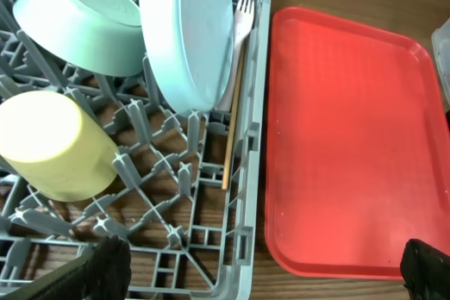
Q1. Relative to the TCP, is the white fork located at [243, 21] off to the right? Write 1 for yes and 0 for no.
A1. 0

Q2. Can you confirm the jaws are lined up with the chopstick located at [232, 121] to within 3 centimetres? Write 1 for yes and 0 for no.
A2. 0

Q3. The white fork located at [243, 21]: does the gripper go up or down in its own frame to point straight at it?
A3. up

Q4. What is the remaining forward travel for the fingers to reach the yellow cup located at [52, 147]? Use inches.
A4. 4.2

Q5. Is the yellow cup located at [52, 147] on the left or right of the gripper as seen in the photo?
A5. left

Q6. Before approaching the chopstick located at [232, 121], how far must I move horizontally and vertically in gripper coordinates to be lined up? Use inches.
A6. left: 1.6, down: 1.5

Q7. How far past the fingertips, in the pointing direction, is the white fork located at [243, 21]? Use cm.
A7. 31.9

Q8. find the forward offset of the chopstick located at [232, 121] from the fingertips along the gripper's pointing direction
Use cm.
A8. 25.2

